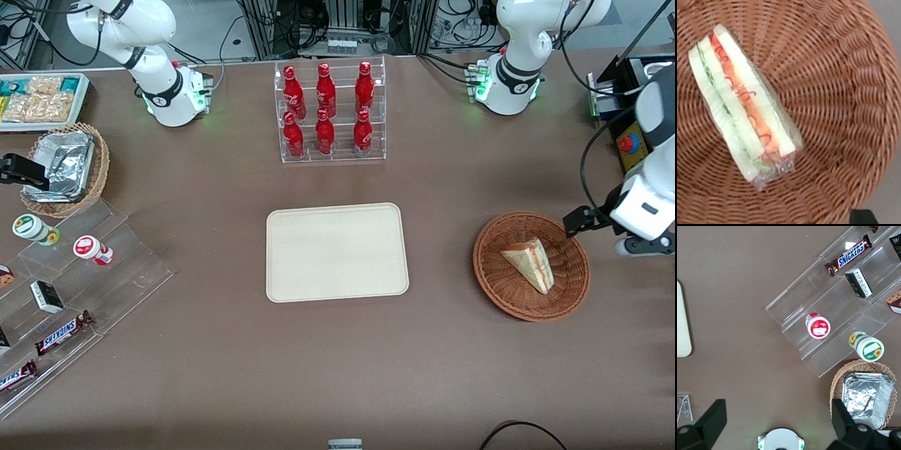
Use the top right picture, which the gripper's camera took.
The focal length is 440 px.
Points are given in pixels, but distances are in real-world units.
Query: How far from the spot at (723, 70) is the spot at (817, 150)?
Result: About 0.141 m.
Query: Which lies at a shorter distance from the camera: the spot at (733, 7) or the wrapped triangular sandwich at (741, 103)?
Result: The wrapped triangular sandwich at (741, 103).
Query: Between the spot at (723, 70) and the spot at (817, 150), which is at greater depth?
Result: The spot at (817, 150).
